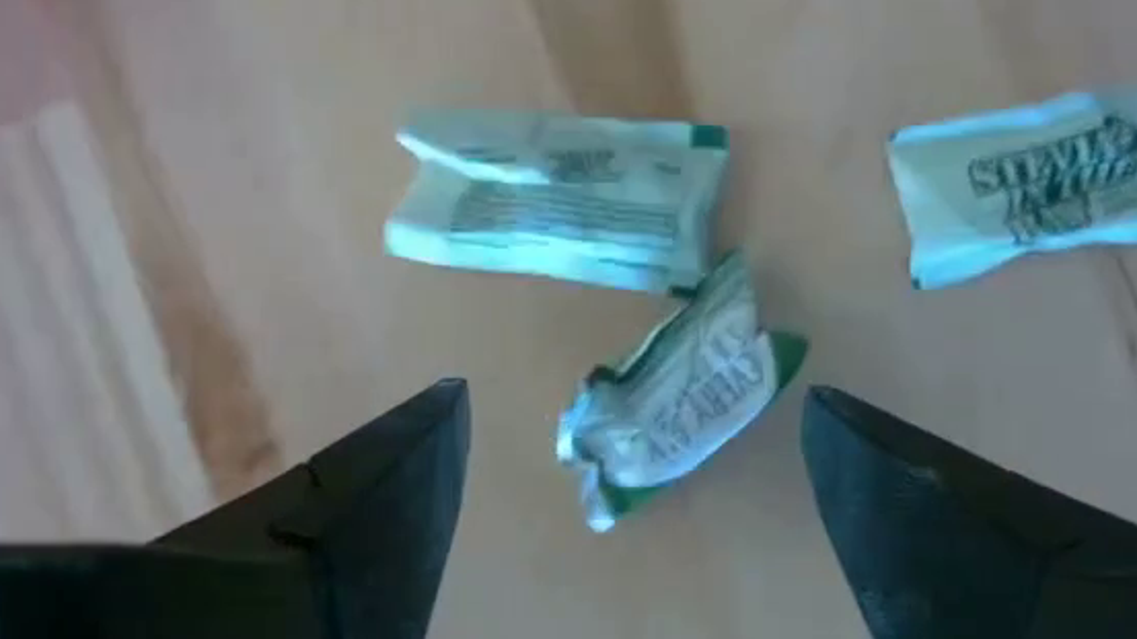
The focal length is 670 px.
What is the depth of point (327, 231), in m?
0.132
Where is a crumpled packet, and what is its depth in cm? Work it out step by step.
Pixel: (683, 391)
Opposite edges: (578, 476), (757, 324)
Size in pixels = √((757 − 578)² + (476 − 324)²) = 235 px
True size ≈ 4.3 cm
Distance from the camera = focal length × true size ÷ size in pixels = 670 × 4.3 ÷ 235 = 12.3 cm
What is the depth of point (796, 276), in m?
0.128
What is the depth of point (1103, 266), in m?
0.126
